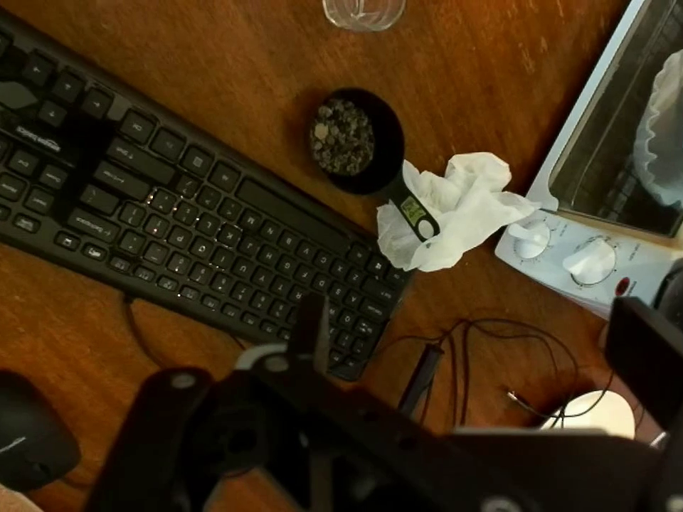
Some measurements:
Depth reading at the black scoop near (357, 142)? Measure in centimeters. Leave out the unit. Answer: 46.0
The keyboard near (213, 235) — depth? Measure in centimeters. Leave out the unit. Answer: 42.0
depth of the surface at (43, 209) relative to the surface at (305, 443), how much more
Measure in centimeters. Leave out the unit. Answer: 26.8
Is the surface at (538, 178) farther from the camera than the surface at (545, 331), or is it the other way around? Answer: surface at (545, 331)
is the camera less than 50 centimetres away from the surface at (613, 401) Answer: no
